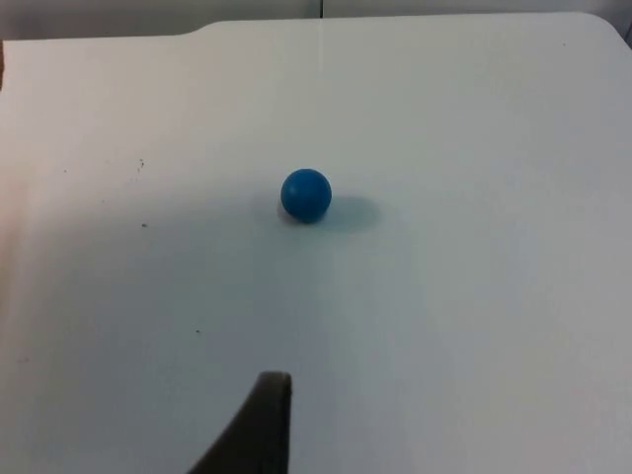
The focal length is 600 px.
Question: Out of the surface at (112,329) and the surface at (626,196), which one is the farther away?
Answer: The surface at (626,196).

Question: Tell me how far into the scene the blue ball at (304,196) sits, measured from the camera. Answer in inches.
Answer: Roughly 18 inches.

Question: What's the range from the camera to the surface at (38,280), in inches?
Answer: Roughly 18 inches.

Question: Would you say the surface at (475,48) is behind the surface at (45,439), depth-wise, from the camera's view?
Answer: Yes.

